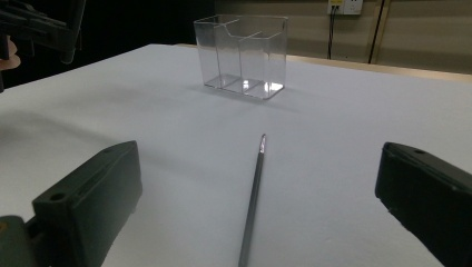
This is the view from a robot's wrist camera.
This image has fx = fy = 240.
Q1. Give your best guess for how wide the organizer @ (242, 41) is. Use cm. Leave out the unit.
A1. 13.1

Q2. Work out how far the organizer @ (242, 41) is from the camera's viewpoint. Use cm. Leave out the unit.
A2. 31.6

